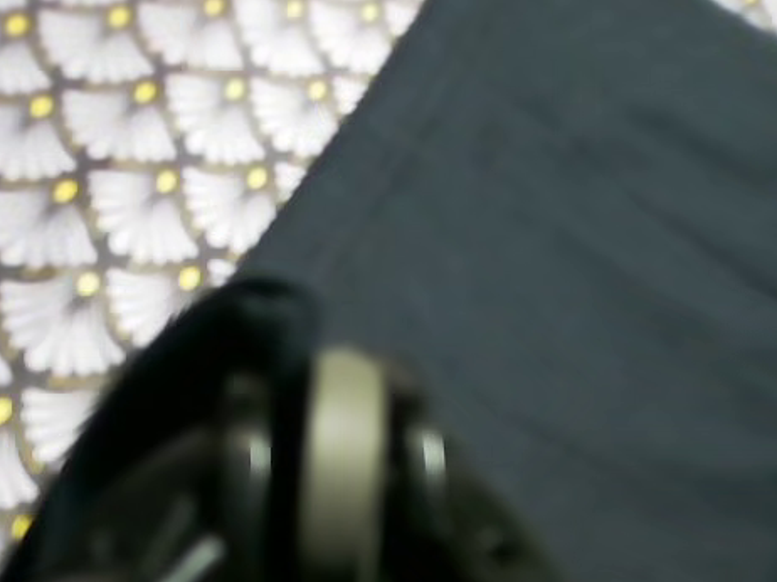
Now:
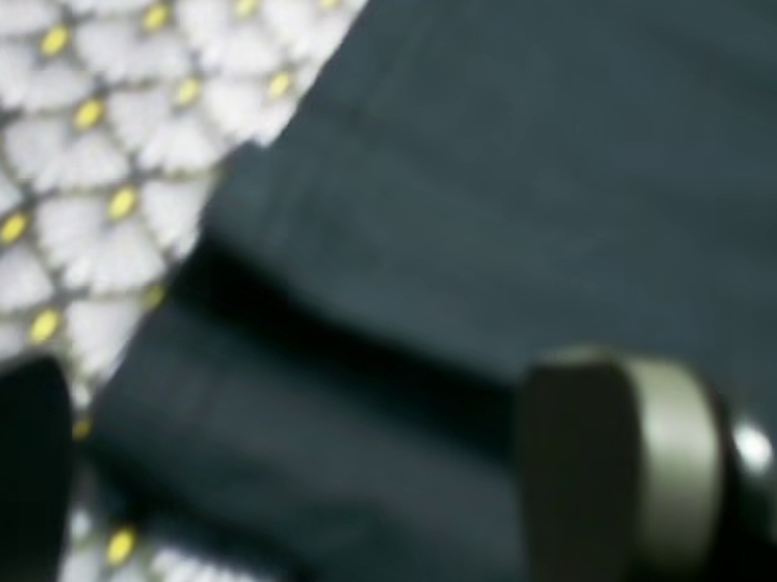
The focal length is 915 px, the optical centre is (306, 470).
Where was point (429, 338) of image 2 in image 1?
hidden
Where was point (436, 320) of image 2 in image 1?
hidden
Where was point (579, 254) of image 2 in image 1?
hidden
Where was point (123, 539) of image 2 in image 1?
out of view
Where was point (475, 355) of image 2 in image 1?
out of view
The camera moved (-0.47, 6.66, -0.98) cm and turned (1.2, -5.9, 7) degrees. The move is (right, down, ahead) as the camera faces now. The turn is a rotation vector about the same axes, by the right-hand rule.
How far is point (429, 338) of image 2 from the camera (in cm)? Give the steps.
In image 1: hidden, so can't triangulate
Estimated depth ≈ 22.6 cm
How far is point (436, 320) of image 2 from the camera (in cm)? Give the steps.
In image 1: hidden, so can't triangulate
Estimated depth ≈ 22.9 cm
